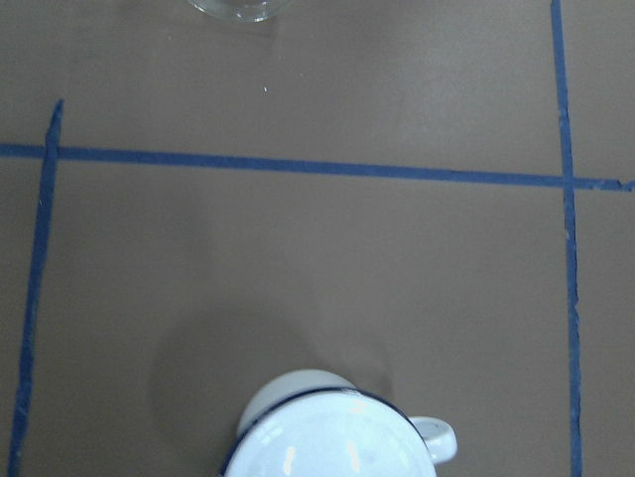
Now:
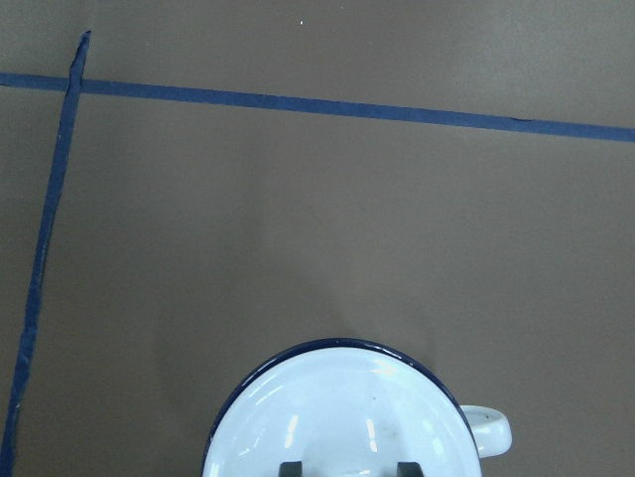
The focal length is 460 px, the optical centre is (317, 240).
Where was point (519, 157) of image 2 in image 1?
[456, 203]
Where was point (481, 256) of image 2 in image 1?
[428, 288]
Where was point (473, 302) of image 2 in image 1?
[423, 327]
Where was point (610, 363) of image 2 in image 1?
[534, 371]
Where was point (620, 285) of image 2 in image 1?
[540, 307]
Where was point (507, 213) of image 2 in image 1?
[448, 250]
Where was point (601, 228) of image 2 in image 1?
[524, 260]
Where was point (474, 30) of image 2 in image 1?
[416, 94]
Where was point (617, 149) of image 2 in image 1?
[535, 193]
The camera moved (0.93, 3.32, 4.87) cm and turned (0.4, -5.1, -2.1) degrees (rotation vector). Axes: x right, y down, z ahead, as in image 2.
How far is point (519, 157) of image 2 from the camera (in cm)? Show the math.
In image 1: (456, 203)
Lens distortion: small
Without the rotation = (456, 203) rotated by (-0.4, 5.1, 2.1) degrees = (503, 211)
Shift in y = 211 - 157 = 54 px
Pixels from centre = 211 - 240 = -29 px
Depth = (focal length * move down - pixels from centre * move ahead) / shift = (460 * 3.32 - (-29) * 4.87) / 54 = (1527.2 - (-141.23)) / 54 = 1668.43 / 54 = 30.9 cm
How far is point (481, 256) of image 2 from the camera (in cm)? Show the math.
In image 1: (428, 288)
Lens distortion: small
Without the rotation = (428, 288) rotated by (-0.4, 5.1, 2.1) degrees = (471, 297)
Shift in y = 297 - 256 = 41 px
Pixels from centre = 297 - 240 = 57 px
Depth = (focal length * move down - pixels from centre * move ahead) / shift = (460 * 3.32 - 57 * 4.87) / 41 = (1527.2 - 277.59) / 41 = 1249.61 / 41 = 30.5 cm
